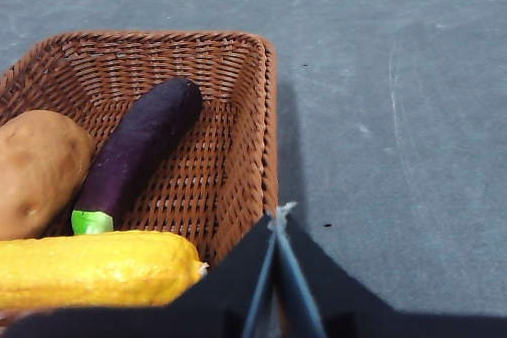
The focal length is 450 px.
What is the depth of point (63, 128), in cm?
26.9
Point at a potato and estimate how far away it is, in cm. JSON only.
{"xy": [18, 173], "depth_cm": 23.0}
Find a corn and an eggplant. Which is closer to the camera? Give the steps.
Corn: pixel (74, 269), depth ≈ 20.0 cm
Eggplant: pixel (139, 152), depth ≈ 29.2 cm
Comparison: 20.0 < 29.2
Answer: corn
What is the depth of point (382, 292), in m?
0.250
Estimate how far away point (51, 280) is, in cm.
19.8
